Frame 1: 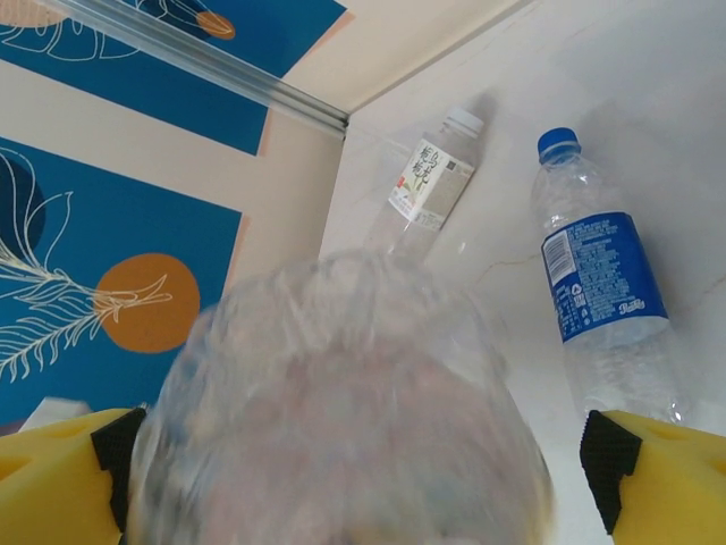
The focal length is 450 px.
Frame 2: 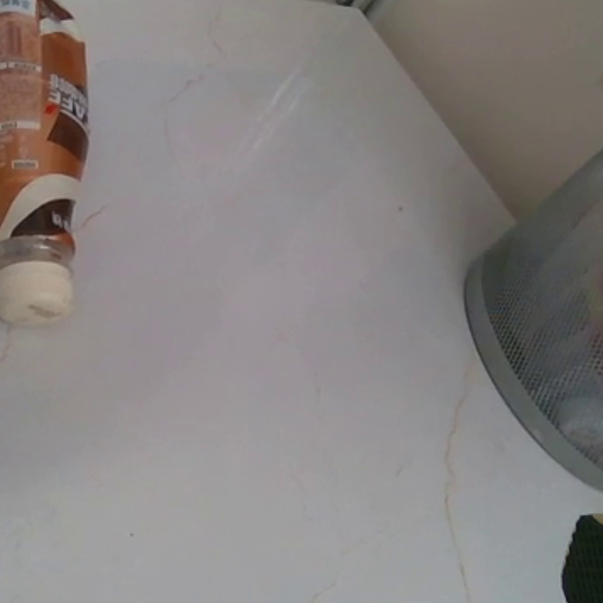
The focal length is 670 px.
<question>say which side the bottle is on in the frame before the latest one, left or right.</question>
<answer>right</answer>
